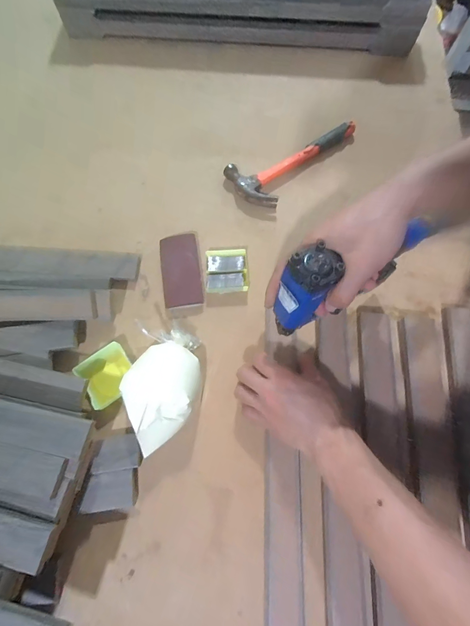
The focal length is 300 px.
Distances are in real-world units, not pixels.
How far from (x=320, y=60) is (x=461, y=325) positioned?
59.8 cm

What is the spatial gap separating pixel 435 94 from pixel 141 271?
2.089ft

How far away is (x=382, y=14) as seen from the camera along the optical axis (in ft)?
1.83

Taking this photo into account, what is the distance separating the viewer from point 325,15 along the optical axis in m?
0.57

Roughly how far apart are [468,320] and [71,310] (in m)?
0.55

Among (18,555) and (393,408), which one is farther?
(393,408)

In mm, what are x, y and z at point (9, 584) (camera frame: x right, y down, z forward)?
(-216, 260, 284)

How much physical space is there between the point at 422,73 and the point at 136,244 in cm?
66.0

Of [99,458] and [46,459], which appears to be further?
[99,458]

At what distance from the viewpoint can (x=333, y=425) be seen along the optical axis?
312 mm

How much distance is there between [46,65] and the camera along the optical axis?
0.62m

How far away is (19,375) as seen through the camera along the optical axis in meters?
0.37

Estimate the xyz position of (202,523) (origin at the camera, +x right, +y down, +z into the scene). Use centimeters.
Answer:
(-3.9, 25.4, 35.8)

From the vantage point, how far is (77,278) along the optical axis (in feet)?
1.43

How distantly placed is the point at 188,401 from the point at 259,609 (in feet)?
0.78

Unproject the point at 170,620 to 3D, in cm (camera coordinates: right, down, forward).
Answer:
(-7.1, 33.9, 32.8)

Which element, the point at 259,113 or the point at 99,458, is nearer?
the point at 99,458

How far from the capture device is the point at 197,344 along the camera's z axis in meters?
0.42

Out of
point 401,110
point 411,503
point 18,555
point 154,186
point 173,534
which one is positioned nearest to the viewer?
point 411,503

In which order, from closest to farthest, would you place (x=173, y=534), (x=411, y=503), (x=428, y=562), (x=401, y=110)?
(x=428, y=562) → (x=411, y=503) → (x=173, y=534) → (x=401, y=110)

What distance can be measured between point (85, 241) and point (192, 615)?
511 mm

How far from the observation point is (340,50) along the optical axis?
23.86 inches

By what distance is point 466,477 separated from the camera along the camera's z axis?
354mm
